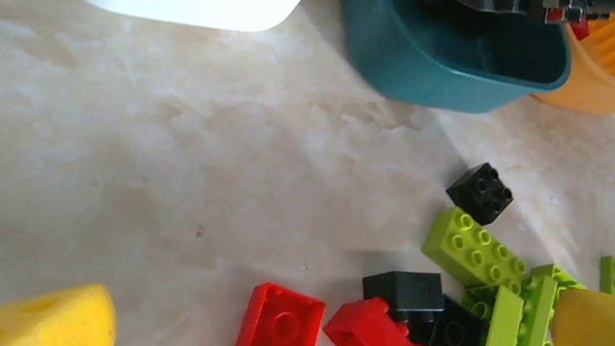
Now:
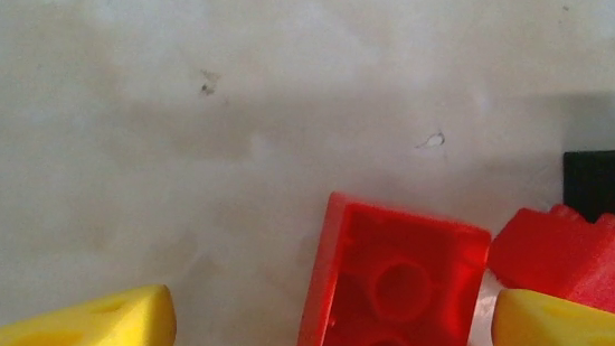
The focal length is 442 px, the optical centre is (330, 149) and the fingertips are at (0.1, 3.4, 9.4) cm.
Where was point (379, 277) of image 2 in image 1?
[277, 319]
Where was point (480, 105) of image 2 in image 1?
[324, 252]
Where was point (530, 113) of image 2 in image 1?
[347, 258]
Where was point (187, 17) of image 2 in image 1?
[194, 201]
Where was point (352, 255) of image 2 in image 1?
[265, 309]
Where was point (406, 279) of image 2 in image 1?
[289, 323]
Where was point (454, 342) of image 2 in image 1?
out of view
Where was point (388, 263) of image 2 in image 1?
[281, 313]
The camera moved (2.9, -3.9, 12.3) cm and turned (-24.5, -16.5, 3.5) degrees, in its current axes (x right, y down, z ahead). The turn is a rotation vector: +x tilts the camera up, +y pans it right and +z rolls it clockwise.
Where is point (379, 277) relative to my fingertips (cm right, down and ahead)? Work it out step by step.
Same point in image 1: (277, 319)
Lens distortion: small
Corrected for the turn = (277, 319) rotated by (24.5, 16.5, -3.5) degrees = (411, 121)
Shift in y = 121 - 277 = -156 px
Pixels from centre = 121 - 149 = -28 px
Depth = (focal length × move down - pixels from centre × move ahead) / shift = (442 × (-3.9) - (-28) × 12.3) / (-156) = (-1723.8 - (-344.4)) / (-156) = -1379.4 / (-156) = 8.8 cm
Right of the camera = (x - centre x) × depth / focal length = (379 - 330) × 8.8 / 442 = 1.0 cm
Down from the camera = (y - centre y) × depth / focal length = (277 - 149) × 8.8 / 442 = 2.5 cm
From the fingertips = (right, down, depth) - fingertips = (1.0, 2.5, 8.8) - (0.1, 3.4, 9.4) = (0.9, -0.9, -0.6) cm
Between the fingers? maybe
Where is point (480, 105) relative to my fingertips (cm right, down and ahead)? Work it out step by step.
Same point in image 1: (324, 252)
Lens distortion: small
Corrected for the turn = (324, 252) rotated by (24.5, 16.5, -3.5) degrees = (457, 55)
Shift in y = 55 - 105 = -50 px
Pixels from centre = 55 - 149 = -94 px
Depth = (focal length × move down - pixels from centre × move ahead) / shift = (442 × (-3.9) - (-94) × 12.3) / (-50) = (-1723.8 - (-1156.2)) / (-50) = -567.6 / (-50) = 11.4 cm
Right of the camera = (x - centre x) × depth / focal length = (480 - 330) × 11.4 / 442 = 3.9 cm
Down from the camera = (y - centre y) × depth / focal length = (105 - 149) × 11.4 / 442 = -1.1 cm
From the fingertips = (right, down, depth) - fingertips = (3.9, -1.1, 11.4) - (0.1, 3.4, 9.4) = (3.8, -4.5, 2.0) cm
Between the fingers? no
